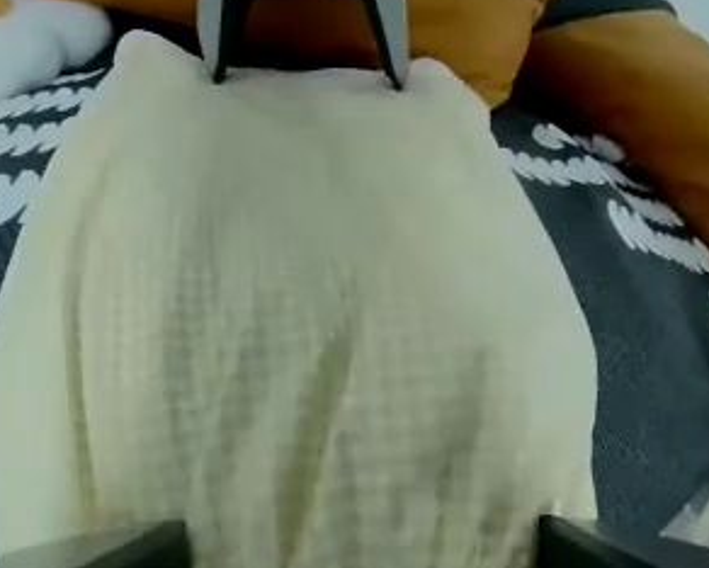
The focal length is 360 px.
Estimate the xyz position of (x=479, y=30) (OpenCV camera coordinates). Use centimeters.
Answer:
(12.4, -26.9, 34.2)

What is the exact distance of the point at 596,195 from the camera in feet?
0.91

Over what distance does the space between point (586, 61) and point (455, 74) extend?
0.23 metres

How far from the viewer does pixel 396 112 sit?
194mm

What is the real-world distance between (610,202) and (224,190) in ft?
0.98

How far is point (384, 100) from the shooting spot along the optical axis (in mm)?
204

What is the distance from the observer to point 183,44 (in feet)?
1.13

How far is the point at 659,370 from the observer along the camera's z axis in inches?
6.86

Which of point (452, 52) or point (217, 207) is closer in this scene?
point (217, 207)

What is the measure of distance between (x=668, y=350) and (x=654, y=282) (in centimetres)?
6.5

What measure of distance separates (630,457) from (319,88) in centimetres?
26.0

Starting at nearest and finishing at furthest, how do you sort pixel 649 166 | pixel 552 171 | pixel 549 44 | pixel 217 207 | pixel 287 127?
1. pixel 217 207
2. pixel 287 127
3. pixel 552 171
4. pixel 649 166
5. pixel 549 44

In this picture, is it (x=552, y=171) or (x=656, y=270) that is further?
(x=552, y=171)

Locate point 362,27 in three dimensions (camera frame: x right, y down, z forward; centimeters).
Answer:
(0.6, -25.2, 33.2)

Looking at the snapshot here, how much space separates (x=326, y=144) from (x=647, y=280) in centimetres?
24.1

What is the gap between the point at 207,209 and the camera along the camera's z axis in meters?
0.14

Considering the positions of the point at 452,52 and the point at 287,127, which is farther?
the point at 452,52

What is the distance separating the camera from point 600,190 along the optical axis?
0.28 m

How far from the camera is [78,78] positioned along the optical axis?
27.2cm

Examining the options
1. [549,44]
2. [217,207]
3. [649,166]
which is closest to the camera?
[217,207]

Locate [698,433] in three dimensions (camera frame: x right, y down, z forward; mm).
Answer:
(204, 81, 153)

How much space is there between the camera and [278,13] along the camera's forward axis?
1.053 ft

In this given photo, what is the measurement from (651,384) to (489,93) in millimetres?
355
